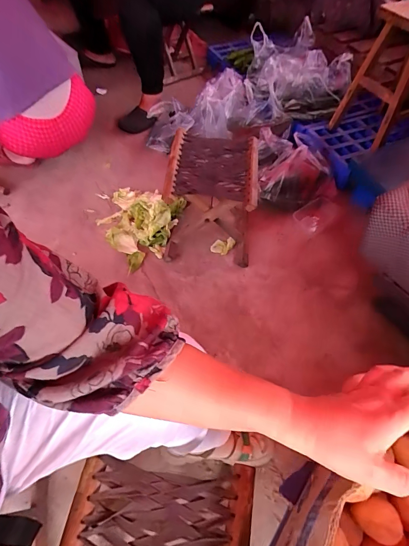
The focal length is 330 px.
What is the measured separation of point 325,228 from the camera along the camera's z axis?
4.533ft

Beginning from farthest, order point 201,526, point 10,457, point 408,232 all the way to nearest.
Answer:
point 408,232
point 201,526
point 10,457

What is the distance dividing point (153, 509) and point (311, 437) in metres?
0.34

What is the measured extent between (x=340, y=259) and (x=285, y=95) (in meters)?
1.33

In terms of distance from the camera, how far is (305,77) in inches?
82.49

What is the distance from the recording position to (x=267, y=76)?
2081 millimetres

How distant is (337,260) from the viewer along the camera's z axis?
1.24 metres

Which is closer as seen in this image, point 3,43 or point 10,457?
point 10,457

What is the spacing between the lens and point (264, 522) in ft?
2.36

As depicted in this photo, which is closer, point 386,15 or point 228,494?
point 228,494

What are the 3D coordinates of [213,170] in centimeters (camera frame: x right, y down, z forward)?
(2.8, -33.0, 107.2)

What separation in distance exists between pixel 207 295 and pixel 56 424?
0.72 meters

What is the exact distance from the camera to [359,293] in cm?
107.6

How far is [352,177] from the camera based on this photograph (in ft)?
4.56

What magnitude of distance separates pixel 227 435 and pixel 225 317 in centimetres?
42.5

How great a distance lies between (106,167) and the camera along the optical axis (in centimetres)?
159.6

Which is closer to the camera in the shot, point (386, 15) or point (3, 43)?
point (3, 43)

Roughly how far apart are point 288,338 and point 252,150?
62.3cm

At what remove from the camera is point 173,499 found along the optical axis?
1.592 ft

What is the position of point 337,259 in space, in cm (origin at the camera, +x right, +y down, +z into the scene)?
(49.9, -5.2, 124.1)

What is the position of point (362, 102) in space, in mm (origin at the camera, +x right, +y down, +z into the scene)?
(928, -999, 1950)

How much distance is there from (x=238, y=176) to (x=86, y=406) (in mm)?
865

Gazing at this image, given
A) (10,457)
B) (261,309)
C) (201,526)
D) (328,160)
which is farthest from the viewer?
(328,160)
